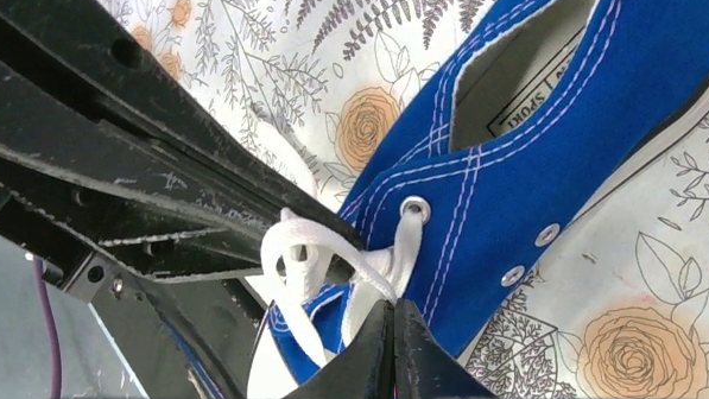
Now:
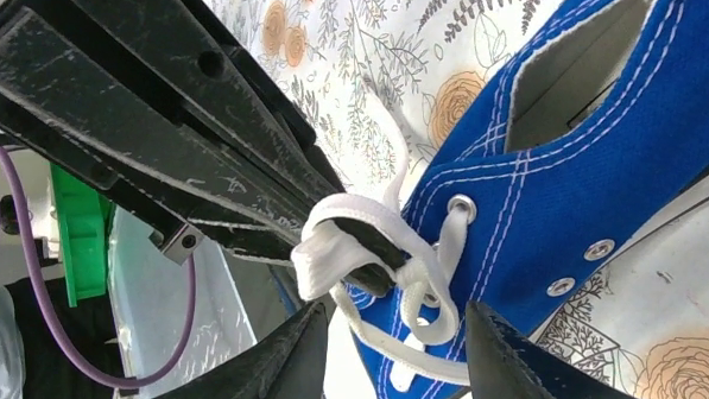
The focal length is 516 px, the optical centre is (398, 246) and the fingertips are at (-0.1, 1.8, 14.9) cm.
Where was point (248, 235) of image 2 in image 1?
[171, 255]
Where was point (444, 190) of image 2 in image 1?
[395, 193]
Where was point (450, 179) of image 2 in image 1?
[401, 182]
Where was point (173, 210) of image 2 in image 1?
[81, 233]
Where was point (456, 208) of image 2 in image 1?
[409, 210]
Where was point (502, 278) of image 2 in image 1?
[460, 273]
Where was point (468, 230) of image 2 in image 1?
[423, 231]
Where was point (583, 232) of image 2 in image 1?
[537, 218]
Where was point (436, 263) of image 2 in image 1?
[392, 267]
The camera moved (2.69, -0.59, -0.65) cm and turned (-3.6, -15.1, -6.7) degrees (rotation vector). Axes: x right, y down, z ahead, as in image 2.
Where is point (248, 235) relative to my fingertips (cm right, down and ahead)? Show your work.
Match in image 1: (171, 255)
Lens distortion: small
Corrected for the turn = (171, 255) rotated by (3.6, 15.1, 6.7) degrees = (321, 206)
Shift in x = 321 − 248 = 73 px
Pixels from centre = 321 − 398 = -77 px
Depth = (focal length × move right − pixels from centre × move ahead) / shift = (516 × 2.69 − (-77) × (-0.65)) / 73 = (1388.04 − 50.05) / 73 = 1337.99 / 73 = 18.3 cm
Right of the camera = (x − centre x) × depth / focal length = (248 − 398) × 18.3 / 516 = -5.3 cm
Down from the camera = (y − centre y) × depth / focal length = (235 − 246) × 18.3 / 516 = -0.4 cm
Offset = (right, down, depth) − fingertips = (-5.3, -0.4, 18.3) − (-0.1, 1.8, 14.9) = (-5.2, -2.2, 3.4) cm
Between the fingers? no
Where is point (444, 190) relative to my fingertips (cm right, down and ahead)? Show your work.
Match in image 1: (395, 193)
Lens distortion: small
Corrected for the turn = (395, 193) rotated by (3.6, 15.1, 6.7) degrees = (543, 166)
Shift in x = 543 − 444 = 99 px
Pixels from centre = 543 − 398 = 145 px
Depth = (focal length × move right − pixels from centre × move ahead) / shift = (516 × 2.69 − 145 × (-0.65)) / 99 = (1388.04 − (-94.25)) / 99 = 1482.29 / 99 = 15.0 cm
Right of the camera = (x − centre x) × depth / focal length = (444 − 398) × 15.0 / 516 = 1.3 cm
Down from the camera = (y − centre y) × depth / focal length = (190 − 246) × 15.0 / 516 = -1.6 cm
Offset = (right, down, depth) − fingertips = (1.3, -1.6, 15.0) − (-0.1, 1.8, 14.9) = (1.4, -3.4, 0.1) cm
Between the fingers? no
